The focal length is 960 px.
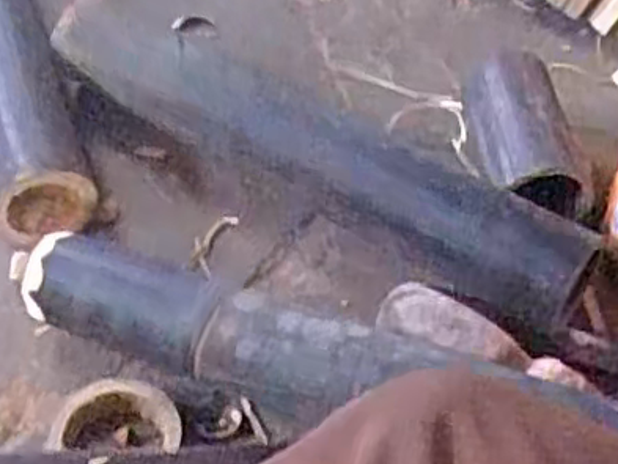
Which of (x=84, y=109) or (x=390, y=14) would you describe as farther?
(x=390, y=14)

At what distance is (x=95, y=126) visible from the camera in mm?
845

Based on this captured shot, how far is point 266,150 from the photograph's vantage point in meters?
0.822

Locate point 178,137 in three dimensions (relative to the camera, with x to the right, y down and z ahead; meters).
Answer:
(-0.112, -0.082, 0.834)

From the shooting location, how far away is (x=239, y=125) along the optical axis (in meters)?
0.817

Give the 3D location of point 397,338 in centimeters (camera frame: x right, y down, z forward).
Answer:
(5.7, 6.9, 62.2)

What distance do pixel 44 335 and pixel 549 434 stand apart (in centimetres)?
44.9

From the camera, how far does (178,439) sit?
0.651m

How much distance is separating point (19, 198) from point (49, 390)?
0.490 ft

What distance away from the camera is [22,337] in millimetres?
718

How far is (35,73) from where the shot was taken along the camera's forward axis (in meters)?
0.834

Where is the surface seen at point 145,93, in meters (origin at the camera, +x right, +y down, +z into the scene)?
(-0.143, -0.121, 0.844)

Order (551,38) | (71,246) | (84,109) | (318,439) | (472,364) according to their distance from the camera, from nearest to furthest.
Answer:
(318,439)
(472,364)
(71,246)
(84,109)
(551,38)

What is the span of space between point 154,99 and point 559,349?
40.0 centimetres

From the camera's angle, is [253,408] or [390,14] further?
[390,14]

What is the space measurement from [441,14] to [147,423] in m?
0.561

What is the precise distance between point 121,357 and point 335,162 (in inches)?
9.67

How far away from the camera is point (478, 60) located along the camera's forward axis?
979 mm

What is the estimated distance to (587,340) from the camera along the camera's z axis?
0.741 metres

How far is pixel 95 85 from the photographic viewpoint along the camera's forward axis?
85.1cm

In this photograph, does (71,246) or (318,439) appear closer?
(318,439)

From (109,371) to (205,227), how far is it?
160mm

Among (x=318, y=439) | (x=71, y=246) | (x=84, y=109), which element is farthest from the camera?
(x=84, y=109)
